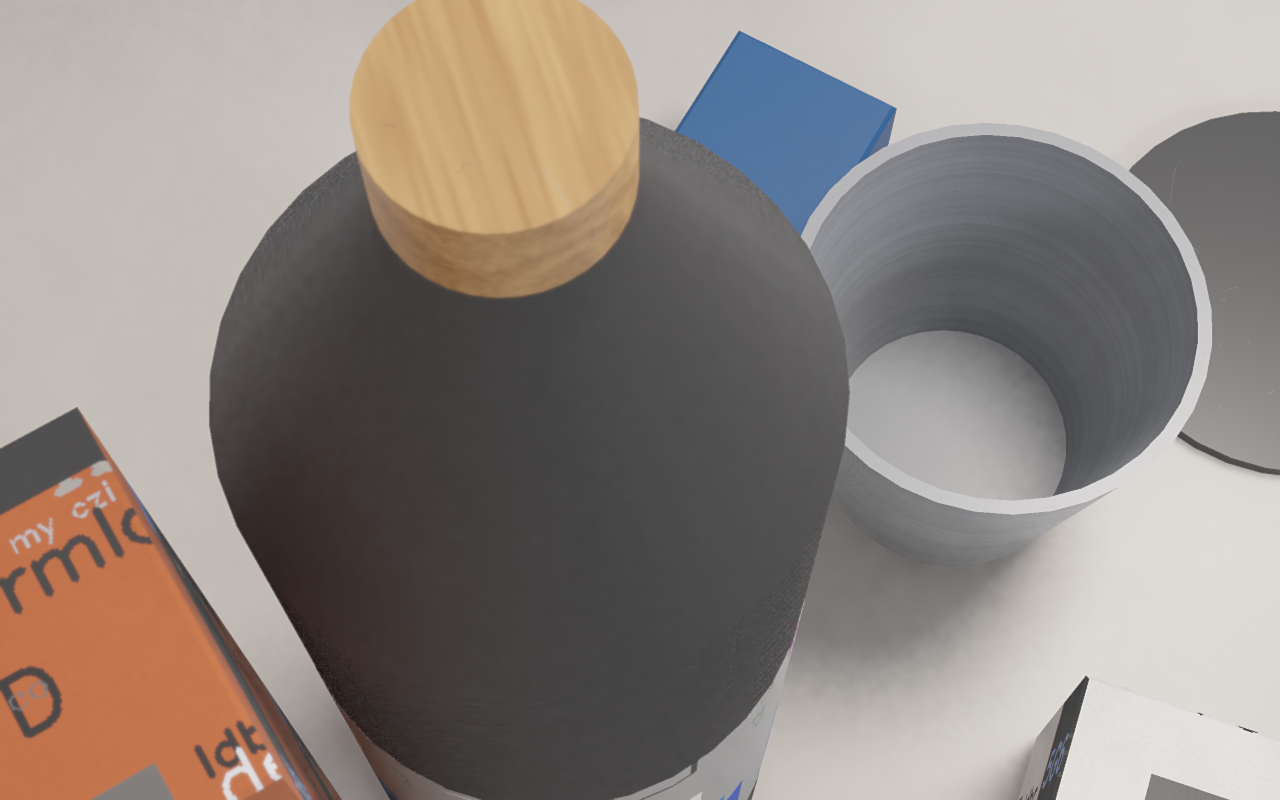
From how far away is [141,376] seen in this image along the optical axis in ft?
1.80

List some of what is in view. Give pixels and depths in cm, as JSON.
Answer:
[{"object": "cup", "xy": [1003, 335], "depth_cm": 54.3}]

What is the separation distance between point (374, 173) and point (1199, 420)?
361mm

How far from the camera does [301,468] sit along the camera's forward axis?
27.2 cm

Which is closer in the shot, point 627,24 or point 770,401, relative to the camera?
point 770,401

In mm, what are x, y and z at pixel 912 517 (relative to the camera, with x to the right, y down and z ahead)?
(60, 26, 477)

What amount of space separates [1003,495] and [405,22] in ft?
1.09

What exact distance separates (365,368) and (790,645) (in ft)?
0.43

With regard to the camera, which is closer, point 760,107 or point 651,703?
point 651,703

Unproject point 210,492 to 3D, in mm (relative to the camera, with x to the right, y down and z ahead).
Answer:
(-107, 23, 537)

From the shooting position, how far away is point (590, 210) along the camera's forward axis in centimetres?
22.2

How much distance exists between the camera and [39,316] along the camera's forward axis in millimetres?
554

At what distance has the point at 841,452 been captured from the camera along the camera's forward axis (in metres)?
0.29

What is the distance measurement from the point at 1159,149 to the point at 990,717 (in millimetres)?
159

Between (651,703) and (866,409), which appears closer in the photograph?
(651,703)

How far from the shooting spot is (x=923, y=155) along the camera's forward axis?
1.583ft

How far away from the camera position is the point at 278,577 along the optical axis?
0.937 feet

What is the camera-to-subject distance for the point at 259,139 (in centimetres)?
57.2
